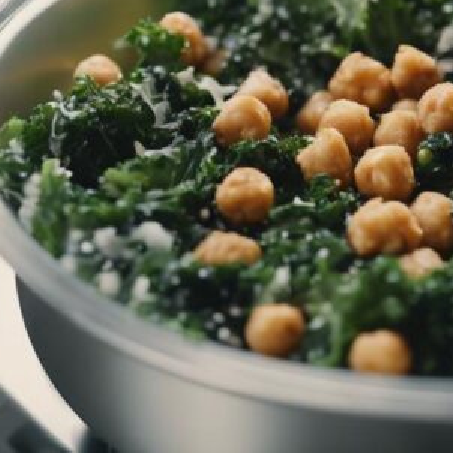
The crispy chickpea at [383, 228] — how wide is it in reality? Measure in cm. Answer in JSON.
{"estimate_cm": 1.5}
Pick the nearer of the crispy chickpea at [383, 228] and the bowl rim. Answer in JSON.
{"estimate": "bowl rim"}
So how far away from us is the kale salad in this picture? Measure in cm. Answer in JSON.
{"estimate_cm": 45.9}
